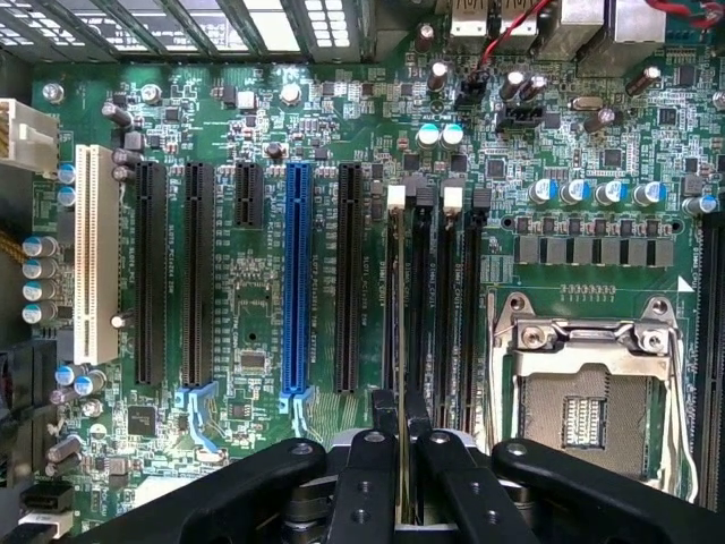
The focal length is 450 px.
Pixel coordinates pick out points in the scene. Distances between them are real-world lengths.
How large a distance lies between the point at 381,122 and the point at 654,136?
10.8 centimetres

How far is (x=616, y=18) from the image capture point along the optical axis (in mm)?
146

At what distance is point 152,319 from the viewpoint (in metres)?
0.176

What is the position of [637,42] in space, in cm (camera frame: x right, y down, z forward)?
(9.2, -7.8, 14.7)

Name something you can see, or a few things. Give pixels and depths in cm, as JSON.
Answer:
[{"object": "ram", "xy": [400, 317], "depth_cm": 17.4}, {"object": "CPU socket", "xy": [588, 387], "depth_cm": 17.5}]

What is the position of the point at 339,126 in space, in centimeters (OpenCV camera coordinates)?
(-0.9, -6.1, 18.0)

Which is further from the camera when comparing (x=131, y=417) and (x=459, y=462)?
(x=131, y=417)

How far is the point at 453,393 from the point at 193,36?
170 millimetres

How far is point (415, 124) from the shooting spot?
7.04 inches

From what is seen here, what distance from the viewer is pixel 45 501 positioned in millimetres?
183

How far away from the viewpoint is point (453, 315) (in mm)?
178

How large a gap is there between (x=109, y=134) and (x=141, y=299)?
0.232 ft

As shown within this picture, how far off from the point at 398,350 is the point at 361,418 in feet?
0.109

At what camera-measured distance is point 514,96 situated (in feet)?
0.573

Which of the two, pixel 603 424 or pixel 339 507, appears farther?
pixel 603 424

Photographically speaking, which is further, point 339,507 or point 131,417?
point 131,417

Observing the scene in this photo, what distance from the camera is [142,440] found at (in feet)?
0.616

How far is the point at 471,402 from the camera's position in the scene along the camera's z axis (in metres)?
0.177
